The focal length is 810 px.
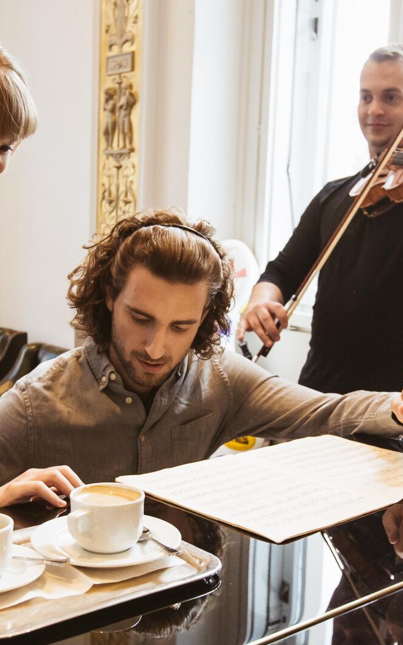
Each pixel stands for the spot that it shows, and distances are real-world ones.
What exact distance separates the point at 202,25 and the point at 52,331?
5.42 ft

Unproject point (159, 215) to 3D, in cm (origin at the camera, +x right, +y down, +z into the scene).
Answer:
(-9, -23, 176)

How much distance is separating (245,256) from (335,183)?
3.25 ft

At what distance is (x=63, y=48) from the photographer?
4.01 metres

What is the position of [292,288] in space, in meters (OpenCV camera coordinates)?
(0.29, -0.11, 2.57)

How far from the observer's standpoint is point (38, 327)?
13.9ft

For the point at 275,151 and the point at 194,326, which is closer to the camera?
the point at 194,326

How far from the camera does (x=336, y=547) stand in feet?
3.32

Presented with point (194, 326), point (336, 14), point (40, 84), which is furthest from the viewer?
point (40, 84)

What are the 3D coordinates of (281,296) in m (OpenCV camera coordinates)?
(0.24, -0.08, 2.47)

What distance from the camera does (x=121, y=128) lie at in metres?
3.67

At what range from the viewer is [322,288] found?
2.46 m

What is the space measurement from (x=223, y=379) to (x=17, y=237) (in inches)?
115

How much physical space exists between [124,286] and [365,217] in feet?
3.14

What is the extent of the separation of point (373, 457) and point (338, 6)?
258cm

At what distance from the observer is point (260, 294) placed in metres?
2.42

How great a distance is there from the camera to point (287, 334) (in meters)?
3.45

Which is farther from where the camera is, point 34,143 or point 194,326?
point 34,143

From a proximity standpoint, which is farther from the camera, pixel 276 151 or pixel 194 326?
pixel 276 151

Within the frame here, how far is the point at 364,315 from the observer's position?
232 centimetres

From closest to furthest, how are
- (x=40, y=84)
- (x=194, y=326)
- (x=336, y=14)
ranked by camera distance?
(x=194, y=326) → (x=336, y=14) → (x=40, y=84)

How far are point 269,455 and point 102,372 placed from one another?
0.40m

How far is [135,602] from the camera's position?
80 cm
